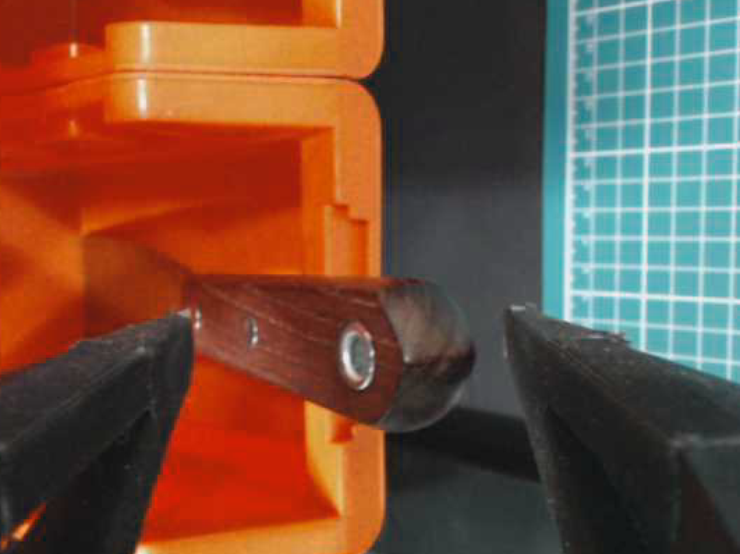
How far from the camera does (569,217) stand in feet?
1.093

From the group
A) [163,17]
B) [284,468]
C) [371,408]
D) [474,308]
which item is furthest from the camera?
[474,308]

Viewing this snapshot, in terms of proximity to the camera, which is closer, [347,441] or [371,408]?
[371,408]

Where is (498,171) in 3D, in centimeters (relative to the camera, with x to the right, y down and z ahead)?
(5.1, -4.2, 35.3)

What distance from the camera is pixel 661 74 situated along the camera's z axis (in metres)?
0.307

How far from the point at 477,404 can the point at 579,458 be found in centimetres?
23.1

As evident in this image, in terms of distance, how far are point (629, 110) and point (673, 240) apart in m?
0.049

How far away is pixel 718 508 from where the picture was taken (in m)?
0.075

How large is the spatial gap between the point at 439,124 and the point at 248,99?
197mm

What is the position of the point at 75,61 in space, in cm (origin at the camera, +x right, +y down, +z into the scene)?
(-6.4, -4.7, 19.2)

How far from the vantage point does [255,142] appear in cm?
21.7

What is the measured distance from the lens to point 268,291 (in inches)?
7.14

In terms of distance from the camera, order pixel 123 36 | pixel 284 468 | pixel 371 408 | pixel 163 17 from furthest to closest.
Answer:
pixel 163 17 → pixel 284 468 → pixel 123 36 → pixel 371 408

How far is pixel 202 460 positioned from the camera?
0.741 ft

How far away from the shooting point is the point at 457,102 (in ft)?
1.198

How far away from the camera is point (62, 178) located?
12.23 inches

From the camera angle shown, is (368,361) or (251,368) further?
(251,368)

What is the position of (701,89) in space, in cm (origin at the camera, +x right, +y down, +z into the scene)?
(11.1, -6.3, 29.8)

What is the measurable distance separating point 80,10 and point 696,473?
11.16 inches

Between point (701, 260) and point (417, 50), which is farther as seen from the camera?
point (417, 50)

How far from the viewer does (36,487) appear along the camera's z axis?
9.1 cm

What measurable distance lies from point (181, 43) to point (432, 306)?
0.077 meters
